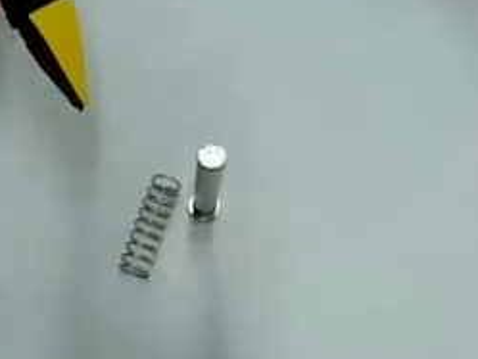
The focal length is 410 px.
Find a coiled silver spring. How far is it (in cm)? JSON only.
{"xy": [162, 198], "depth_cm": 21.4}
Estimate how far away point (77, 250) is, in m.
0.200
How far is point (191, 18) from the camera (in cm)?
26.6
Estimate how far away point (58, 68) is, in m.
0.149
